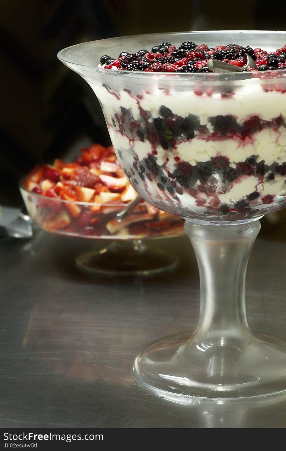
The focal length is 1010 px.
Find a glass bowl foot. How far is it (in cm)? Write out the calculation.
Location: (127, 260)
Opposite edges: (75, 260), (177, 259)
Apparent size = sqrt((177 - 75)^2 + (260 - 259)^2) = 102 px
Actual size: about 14.8 cm
Depth = focal length * actual size / apparent size = 1010 * 14.8 / 102 = 146.5 cm
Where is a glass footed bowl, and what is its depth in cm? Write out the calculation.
Location: (109, 228)
Opposite edges: (25, 204), (176, 256)
Apparent size = sqrt((176 - 25)^2 + (256 - 204)^2) = 160 px
Actual size: about 22.5 cm
Depth = focal length * actual size / apparent size = 1010 * 22.5 / 160 = 142.0 cm
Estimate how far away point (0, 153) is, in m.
1.693
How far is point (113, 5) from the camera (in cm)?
163.1
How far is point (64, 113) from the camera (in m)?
1.700
